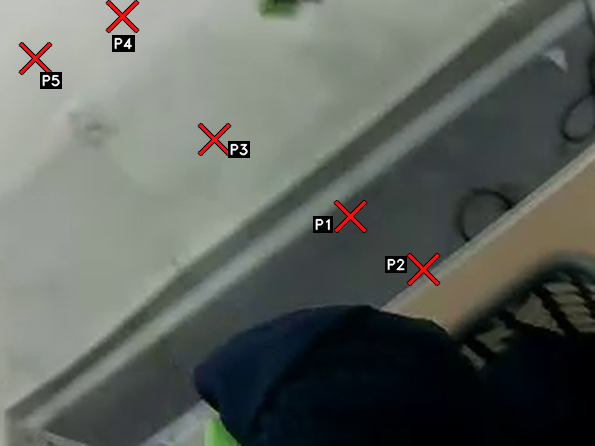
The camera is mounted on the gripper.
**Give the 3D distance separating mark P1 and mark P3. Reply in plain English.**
Somewhere around 0.36 m.

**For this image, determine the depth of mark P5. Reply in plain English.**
Depth: 1.35 m.

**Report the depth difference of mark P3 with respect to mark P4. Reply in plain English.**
Approximately 0.27 m.

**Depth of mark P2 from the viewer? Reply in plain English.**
I'd estimate 1.56 m.

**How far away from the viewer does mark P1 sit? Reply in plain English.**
1.74 m, roughly.

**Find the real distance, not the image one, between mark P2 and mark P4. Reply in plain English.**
Looks like 0.77 m.

